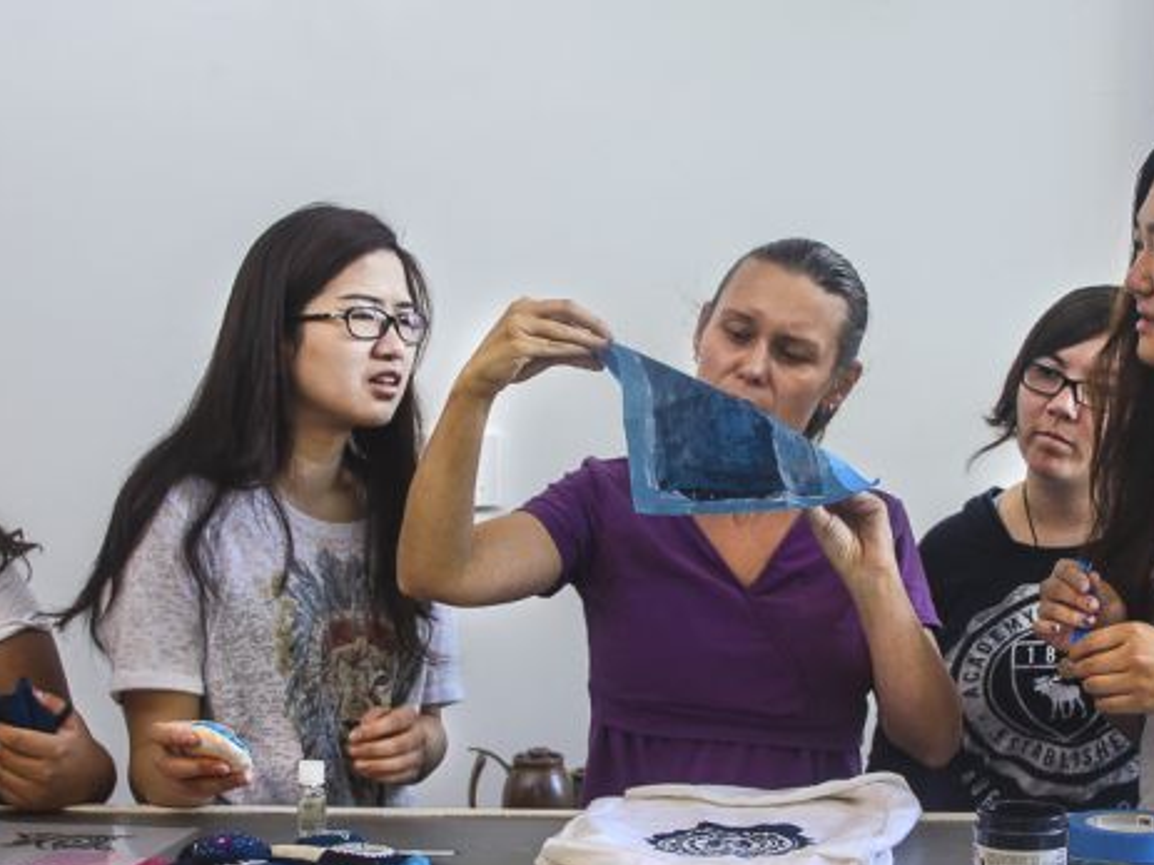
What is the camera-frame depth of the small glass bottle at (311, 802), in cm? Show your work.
Edge pixels: (311, 759), (311, 835)
Real span parallel to the image plane: about 7.3 cm
Span in the image = 835 - 759 = 76 px
Focal length: about 1560 px
Distance = focal length * real span / span in the image = 1560 * 7.3 / 76 = 149.8 cm
